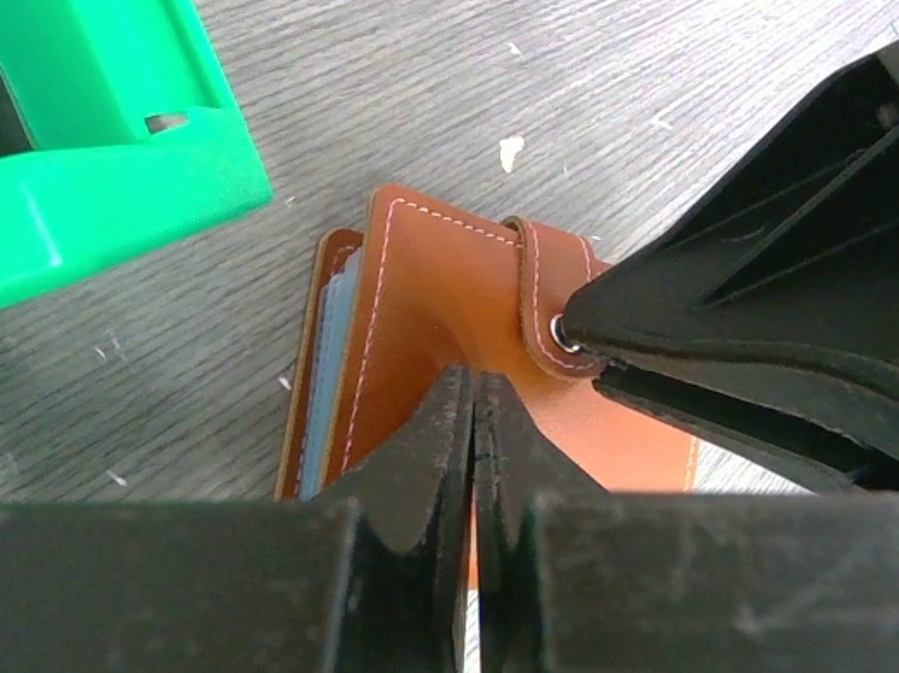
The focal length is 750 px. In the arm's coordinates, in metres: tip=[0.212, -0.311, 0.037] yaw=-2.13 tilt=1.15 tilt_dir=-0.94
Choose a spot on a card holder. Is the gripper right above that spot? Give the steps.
Card holder: at (444, 287)
Where the gripper would land: (470, 385)
Error right in the image ≈ -0.006 m
Error up in the image ≈ 0.019 m
Image right, in the arm's axes = (cos(yaw), sin(yaw)) = (cos(-2.13), sin(-2.13)) = (-0.531, -0.848)
Image up, in the arm's axes = (-sin(yaw), cos(yaw)) = (0.848, -0.531)
Move = error right × image right + error up × image up = -0.006 × (-0.531, -0.848) + 0.019 × (0.848, -0.531) = (0.019, -0.005) m
Target = tip + move = (0.212, -0.311) + (0.019, -0.005) = (0.231, -0.316) m
Distance to move = √(0.019² + (-0.005)²) = 0.01965 m
Lined up (within 0.02 m)? 0.01965 < 0.02, so yes
